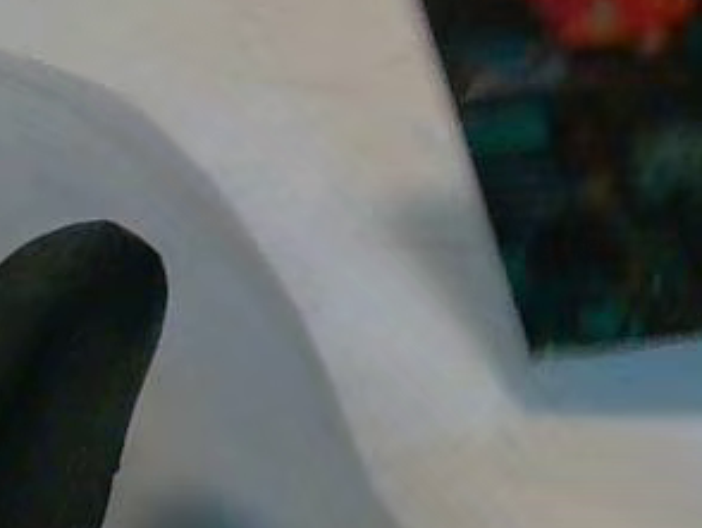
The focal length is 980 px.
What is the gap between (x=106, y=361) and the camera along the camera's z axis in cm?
9.1

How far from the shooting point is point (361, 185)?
0.415 meters

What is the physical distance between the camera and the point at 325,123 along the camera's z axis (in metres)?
0.444

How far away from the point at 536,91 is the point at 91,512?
0.216m

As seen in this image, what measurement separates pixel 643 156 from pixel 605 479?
10.7cm

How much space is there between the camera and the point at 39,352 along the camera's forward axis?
0.252 feet

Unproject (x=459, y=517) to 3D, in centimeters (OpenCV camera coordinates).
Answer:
(3.5, 8.2, 31.9)

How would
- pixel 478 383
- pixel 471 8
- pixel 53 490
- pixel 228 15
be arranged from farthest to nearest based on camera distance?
pixel 228 15 → pixel 478 383 → pixel 471 8 → pixel 53 490

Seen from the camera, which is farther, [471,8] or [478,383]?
[478,383]

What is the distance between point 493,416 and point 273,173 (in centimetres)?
15.6

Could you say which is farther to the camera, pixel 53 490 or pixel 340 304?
pixel 340 304

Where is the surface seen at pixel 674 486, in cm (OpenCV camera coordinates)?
(10.2, 7.0, 30.9)

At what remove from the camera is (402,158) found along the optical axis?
0.420m

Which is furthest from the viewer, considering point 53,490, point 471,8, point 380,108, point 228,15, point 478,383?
point 228,15

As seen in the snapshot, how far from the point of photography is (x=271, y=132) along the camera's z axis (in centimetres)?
45.0

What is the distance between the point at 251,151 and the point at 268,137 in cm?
1.1

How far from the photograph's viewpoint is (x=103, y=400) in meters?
0.090

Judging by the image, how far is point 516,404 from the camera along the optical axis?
33.7 cm

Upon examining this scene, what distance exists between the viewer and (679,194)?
0.281 meters

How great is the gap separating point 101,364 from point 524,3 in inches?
8.12

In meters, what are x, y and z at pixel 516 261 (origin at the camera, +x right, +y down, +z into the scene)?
(0.053, 0.000, 0.314)

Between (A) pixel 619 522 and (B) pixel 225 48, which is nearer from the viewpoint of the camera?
(A) pixel 619 522

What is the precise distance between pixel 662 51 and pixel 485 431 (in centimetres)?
14.2
